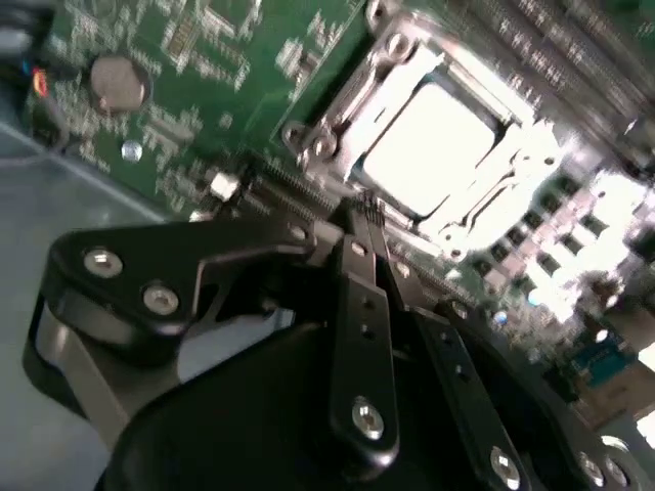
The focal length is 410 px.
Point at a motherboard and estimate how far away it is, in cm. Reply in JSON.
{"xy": [498, 96], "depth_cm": 15.9}
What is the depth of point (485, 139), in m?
0.16
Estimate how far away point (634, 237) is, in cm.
19.0
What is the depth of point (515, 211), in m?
0.18
